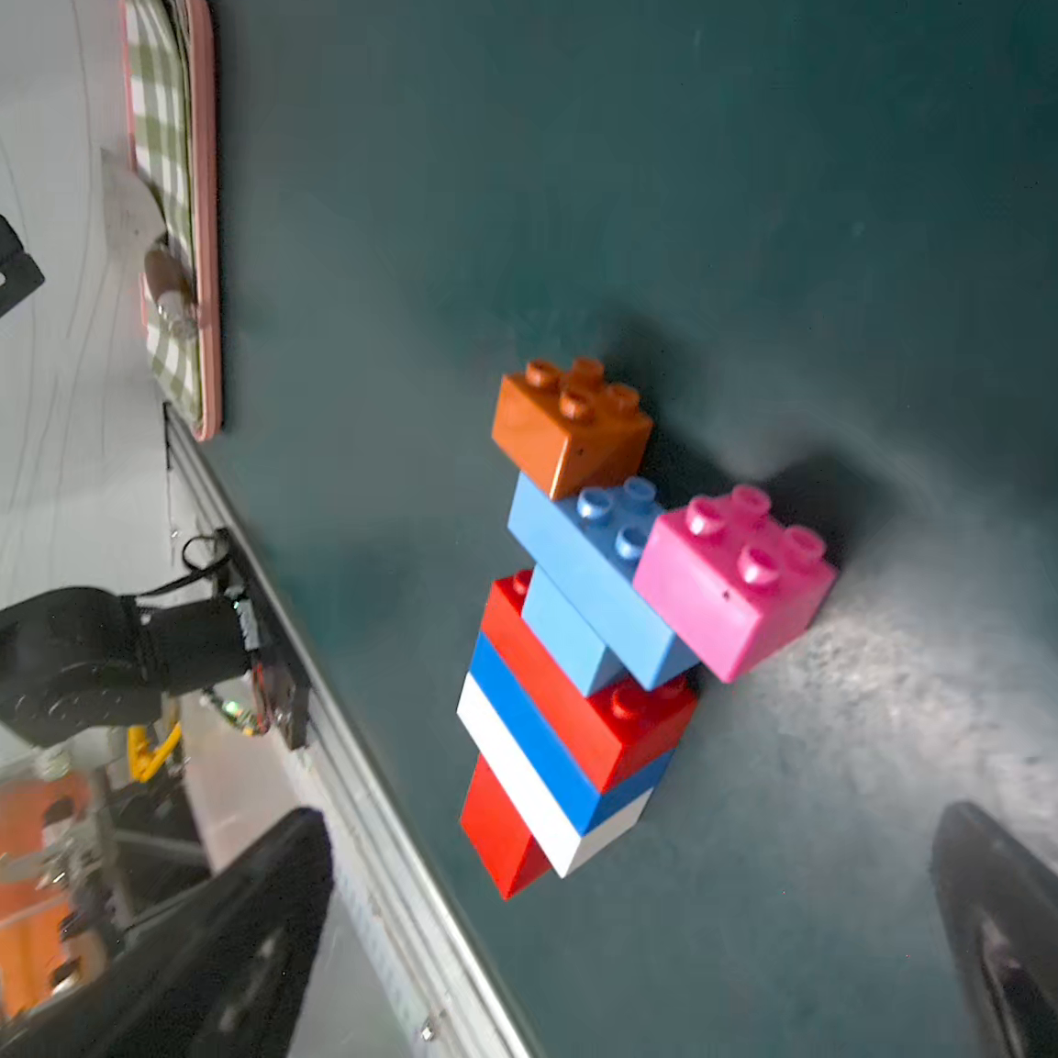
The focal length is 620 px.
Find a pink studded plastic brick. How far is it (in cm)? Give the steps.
Pixel: (733, 578)
Edge pixels: (673, 629), (782, 527)
Size in pixels = sqrt((782 - 673)**2 + (629 - 527)**2) = 149 px
Actual size ~ 3.4 cm
Depth = focal length * actual size / size in pixels = 620 * 3.4 / 149 = 14.1 cm
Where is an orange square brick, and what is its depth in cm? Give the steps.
Pixel: (568, 425)
Edge pixels: (521, 373), (626, 478)
Size in pixels = sqrt((626 - 521)**2 + (478 - 373)**2) = 148 px
Actual size ~ 4.1 cm
Depth = focal length * actual size / size in pixels = 620 * 4.1 / 148 = 17.2 cm
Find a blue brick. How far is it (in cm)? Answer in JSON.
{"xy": [580, 536], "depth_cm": 16.2}
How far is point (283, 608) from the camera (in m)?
0.449
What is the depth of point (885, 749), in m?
0.142
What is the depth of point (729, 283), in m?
0.157
